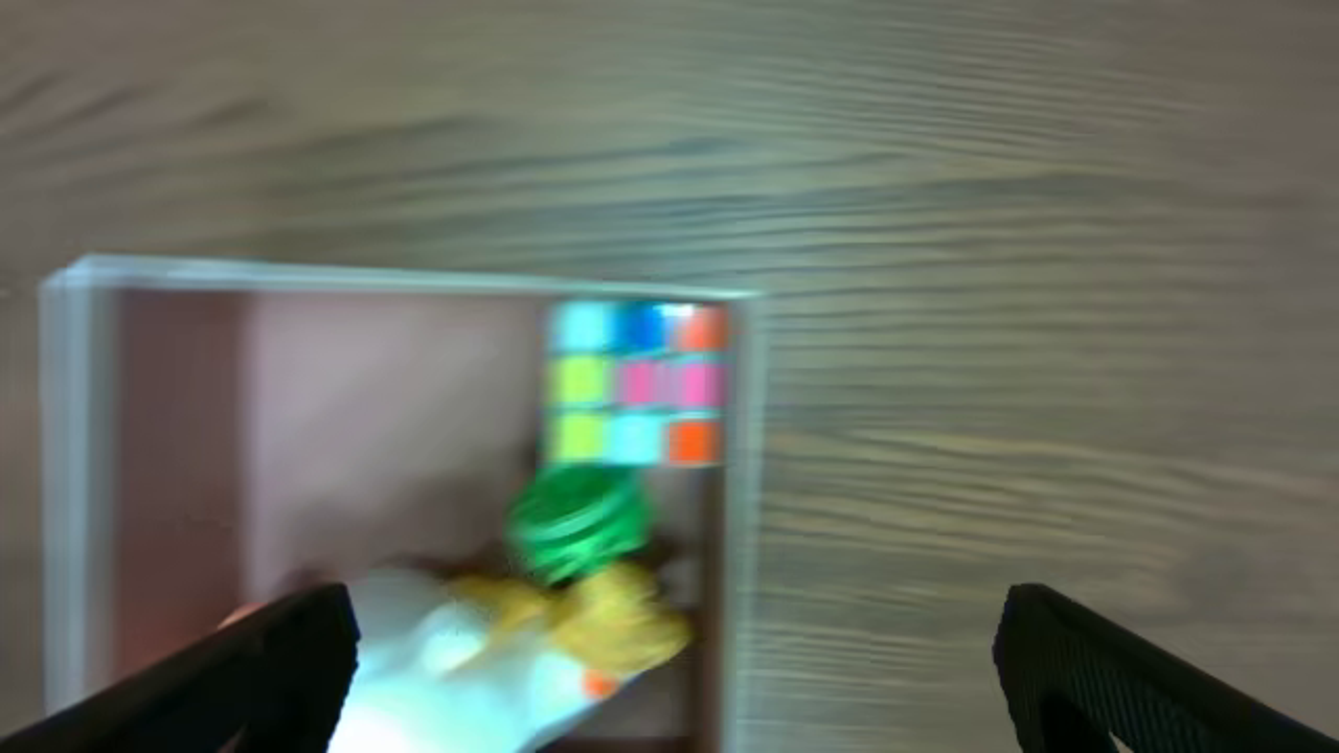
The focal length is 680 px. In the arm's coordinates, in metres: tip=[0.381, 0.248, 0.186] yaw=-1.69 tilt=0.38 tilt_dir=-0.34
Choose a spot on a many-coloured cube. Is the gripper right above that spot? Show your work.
Many-coloured cube: pixel (637, 385)
Where the gripper would land: (631, 451)
Gap right in the picture ≈ 0.002 m
Gap up in the picture ≈ 0.022 m
Picture right, in the arm's axes = (cos(yaw), sin(yaw)) = (cos(-1.69), sin(-1.69)) = (-0.119, -0.993)
Picture up, in the arm's axes = (-sin(yaw), cos(yaw)) = (0.993, -0.119)
Move = gap right · picture right + gap up · picture up = 0.002 · (-0.119, -0.993) + 0.022 · (0.993, -0.119) = (0.022, -0.005) m
Goal = tip + move = (0.381, 0.248) + (0.022, -0.005) = (0.403, 0.243) m
Distance to move = √(0.022² + (-0.005)²) = 0.023 m
Lined up (within 0.02 m)? 0.023 ≥ 0.02, so no
